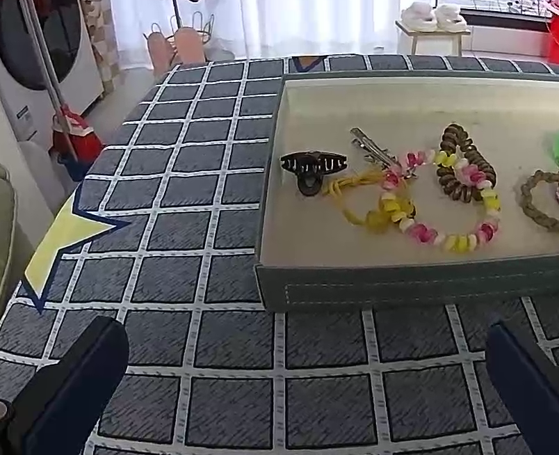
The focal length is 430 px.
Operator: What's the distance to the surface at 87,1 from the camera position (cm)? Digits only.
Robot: 147.7
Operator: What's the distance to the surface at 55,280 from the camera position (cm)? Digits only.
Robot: 24.4
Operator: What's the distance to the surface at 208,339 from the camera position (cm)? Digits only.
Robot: 20.6
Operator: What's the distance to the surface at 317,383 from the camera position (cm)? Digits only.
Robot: 18.3
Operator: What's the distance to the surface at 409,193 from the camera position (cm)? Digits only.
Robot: 26.1
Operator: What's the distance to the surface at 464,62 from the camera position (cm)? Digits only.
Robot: 41.2
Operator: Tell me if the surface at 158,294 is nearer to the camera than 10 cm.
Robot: no
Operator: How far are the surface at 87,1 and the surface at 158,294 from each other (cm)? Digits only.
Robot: 174.0
